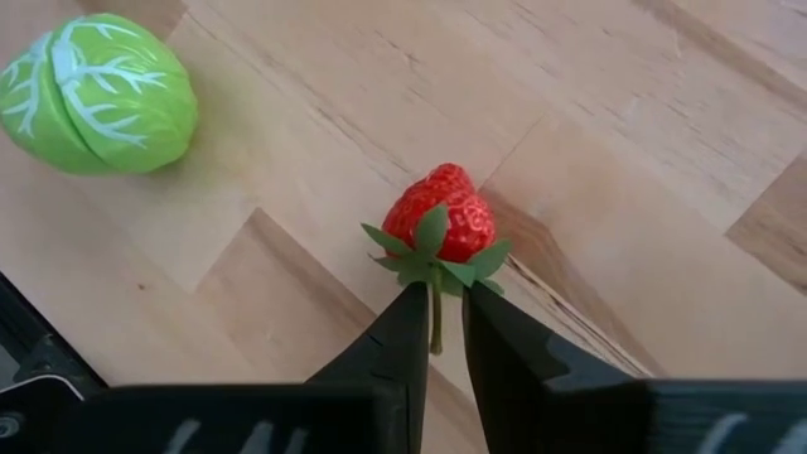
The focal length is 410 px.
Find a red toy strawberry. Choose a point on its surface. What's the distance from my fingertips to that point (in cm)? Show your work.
Where the fingertips would meet: at (451, 296), depth ~ 10.9 cm
Red toy strawberry: at (435, 237), depth ~ 10.7 cm
Ahead = object depth - fingertip depth = 10.7 - 10.9 = -0.2 cm
Right of the fingertips ~ -0.4 cm
Down from the fingertips ~ -1.6 cm
Distance = sqrt(ahead**2 + right**2 + down**2) = sqrt((-0.2)**2 + (-0.4)**2 + (-1.6)**2) = 1.7 cm
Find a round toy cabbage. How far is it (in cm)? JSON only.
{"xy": [98, 100], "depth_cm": 11.2}
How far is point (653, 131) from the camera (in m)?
0.12
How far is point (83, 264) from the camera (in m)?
0.16
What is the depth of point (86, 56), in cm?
11.1
